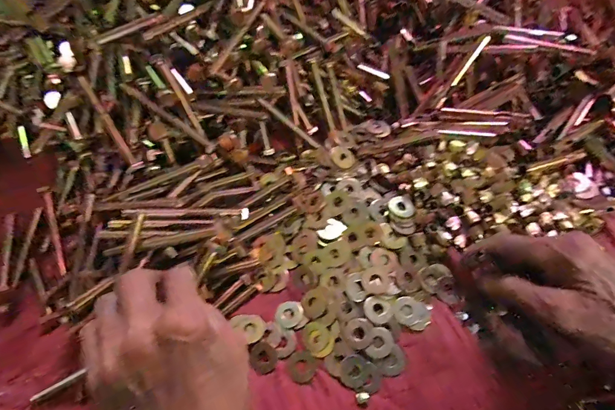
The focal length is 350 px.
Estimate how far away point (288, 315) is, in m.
0.309
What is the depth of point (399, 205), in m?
0.337
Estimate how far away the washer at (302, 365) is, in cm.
29.3
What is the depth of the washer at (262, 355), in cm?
29.2
